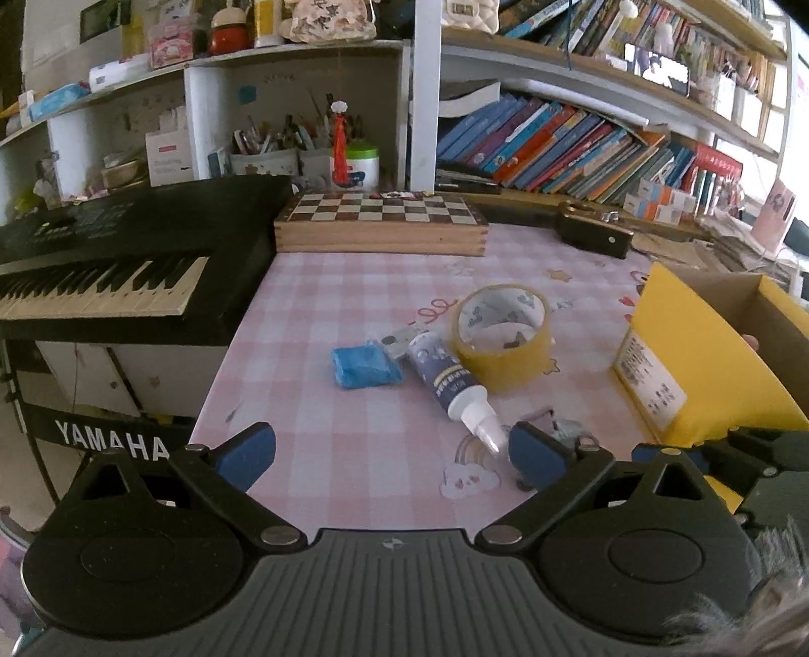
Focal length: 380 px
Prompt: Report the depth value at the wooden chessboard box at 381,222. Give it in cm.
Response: 47.2 centimeters

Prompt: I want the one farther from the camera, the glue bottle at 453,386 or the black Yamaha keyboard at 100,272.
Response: the black Yamaha keyboard

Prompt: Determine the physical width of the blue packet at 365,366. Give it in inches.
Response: 1.4 inches

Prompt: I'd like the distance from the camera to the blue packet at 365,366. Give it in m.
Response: 0.294 meters

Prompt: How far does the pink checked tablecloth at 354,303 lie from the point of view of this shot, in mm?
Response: 400 millimeters

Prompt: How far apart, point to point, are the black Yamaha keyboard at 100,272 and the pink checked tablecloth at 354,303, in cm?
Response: 38.7 centimeters

